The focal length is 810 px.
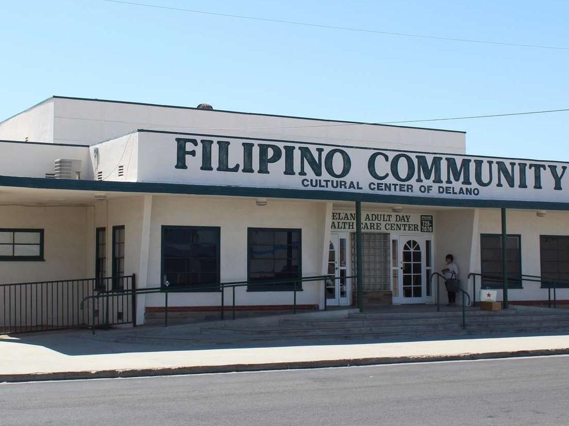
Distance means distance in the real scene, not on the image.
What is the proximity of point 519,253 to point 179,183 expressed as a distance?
36.3 ft

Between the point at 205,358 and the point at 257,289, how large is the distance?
5.58 metres

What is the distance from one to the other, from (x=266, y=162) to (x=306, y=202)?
5.60ft

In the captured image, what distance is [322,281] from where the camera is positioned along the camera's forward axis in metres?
21.0

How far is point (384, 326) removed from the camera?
19.5m

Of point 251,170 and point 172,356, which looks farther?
point 251,170

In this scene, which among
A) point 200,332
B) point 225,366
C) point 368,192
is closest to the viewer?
point 225,366

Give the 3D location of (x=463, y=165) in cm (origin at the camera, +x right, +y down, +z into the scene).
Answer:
(500, -132, 2293)

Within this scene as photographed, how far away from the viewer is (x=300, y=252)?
20819 millimetres

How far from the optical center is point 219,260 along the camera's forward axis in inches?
776

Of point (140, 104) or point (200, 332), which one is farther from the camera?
point (140, 104)

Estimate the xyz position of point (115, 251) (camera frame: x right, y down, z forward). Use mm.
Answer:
(-4195, 950, 19935)

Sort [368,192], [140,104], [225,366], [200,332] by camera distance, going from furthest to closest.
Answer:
1. [140,104]
2. [368,192]
3. [200,332]
4. [225,366]

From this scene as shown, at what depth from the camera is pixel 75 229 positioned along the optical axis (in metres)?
21.5

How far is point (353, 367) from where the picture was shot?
14574 millimetres

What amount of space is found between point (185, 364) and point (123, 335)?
398cm

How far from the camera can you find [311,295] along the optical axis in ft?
68.6

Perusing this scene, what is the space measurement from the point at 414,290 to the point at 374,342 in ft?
20.4

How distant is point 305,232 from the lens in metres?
21.0

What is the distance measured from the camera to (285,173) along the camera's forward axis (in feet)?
66.4

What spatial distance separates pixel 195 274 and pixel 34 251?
15.7 ft

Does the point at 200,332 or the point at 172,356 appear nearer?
the point at 172,356

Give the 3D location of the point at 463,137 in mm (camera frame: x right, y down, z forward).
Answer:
(6854, -2895, 31512)
